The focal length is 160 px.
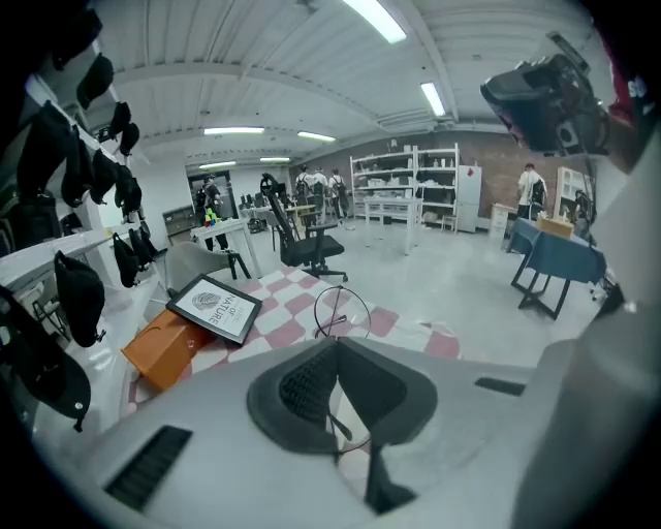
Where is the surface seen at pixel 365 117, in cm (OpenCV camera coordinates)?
(72.8, -331.1, 278.0)

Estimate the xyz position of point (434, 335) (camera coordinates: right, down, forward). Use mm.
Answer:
(209, 153, 273)

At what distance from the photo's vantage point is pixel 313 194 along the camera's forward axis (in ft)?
13.332

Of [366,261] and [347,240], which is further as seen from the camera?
[347,240]

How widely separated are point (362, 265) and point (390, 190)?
2.973 m

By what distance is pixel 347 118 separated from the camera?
302.0 centimetres

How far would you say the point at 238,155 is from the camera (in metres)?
4.146

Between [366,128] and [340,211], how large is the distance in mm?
2569

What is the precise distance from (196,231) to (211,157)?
14.139 feet

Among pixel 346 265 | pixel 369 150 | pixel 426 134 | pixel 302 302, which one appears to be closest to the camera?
pixel 302 302

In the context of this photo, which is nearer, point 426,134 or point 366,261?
point 366,261

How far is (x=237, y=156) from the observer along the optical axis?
4143 millimetres

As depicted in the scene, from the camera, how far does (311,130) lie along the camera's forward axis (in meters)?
3.623

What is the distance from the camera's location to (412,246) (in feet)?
8.192

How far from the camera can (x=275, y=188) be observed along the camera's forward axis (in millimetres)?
1137

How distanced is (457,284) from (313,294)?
172.6 cm

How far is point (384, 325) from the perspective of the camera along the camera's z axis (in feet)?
1.062
